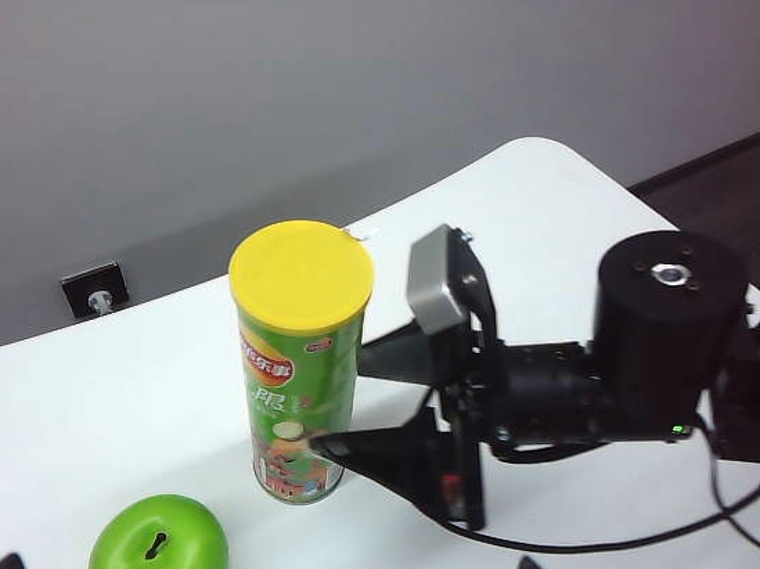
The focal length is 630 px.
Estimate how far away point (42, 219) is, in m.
0.839
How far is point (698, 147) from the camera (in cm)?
168.0
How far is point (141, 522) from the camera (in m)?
0.365
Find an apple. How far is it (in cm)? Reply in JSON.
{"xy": [158, 561], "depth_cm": 35.3}
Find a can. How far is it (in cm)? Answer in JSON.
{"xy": [299, 276], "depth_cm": 30.2}
